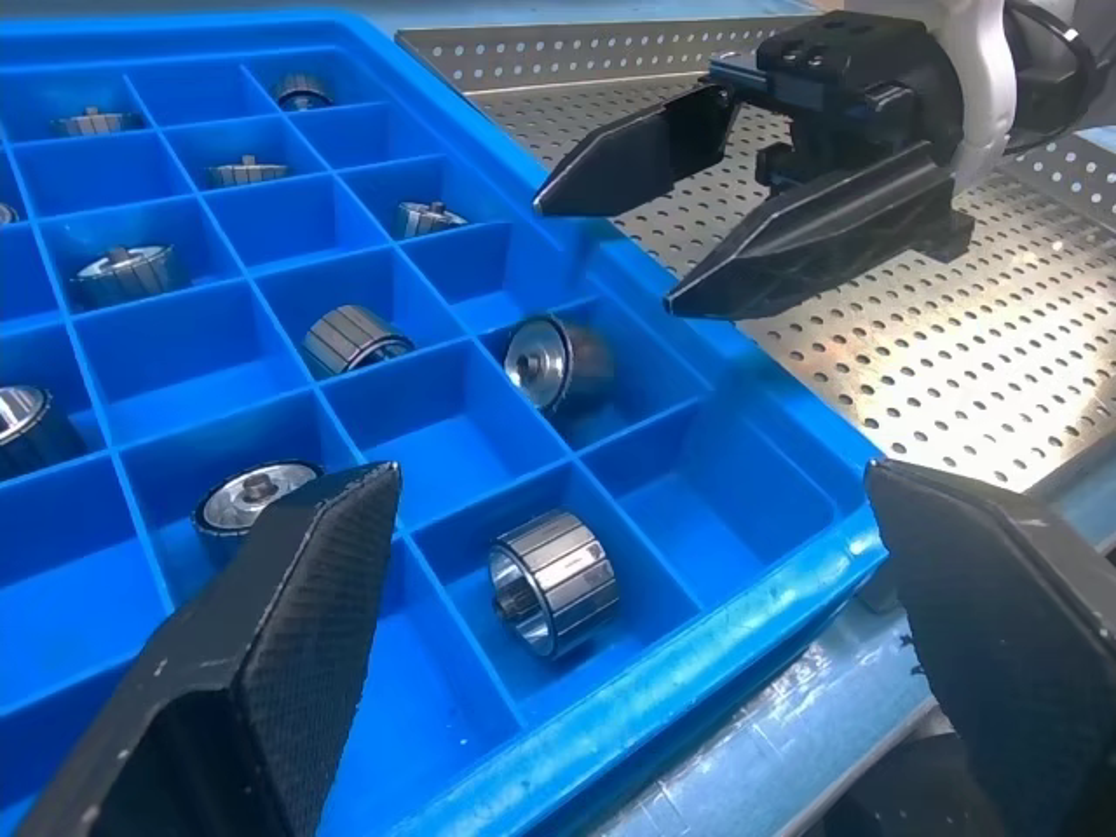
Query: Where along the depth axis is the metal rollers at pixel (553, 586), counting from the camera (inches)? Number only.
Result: 6.9
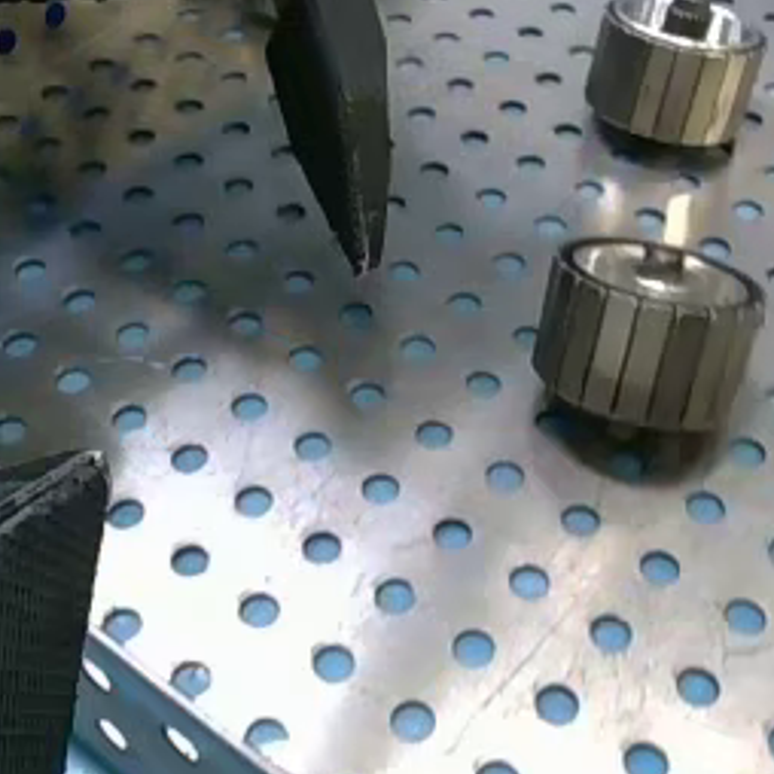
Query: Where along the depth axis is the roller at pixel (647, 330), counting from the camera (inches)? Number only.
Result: 7.4
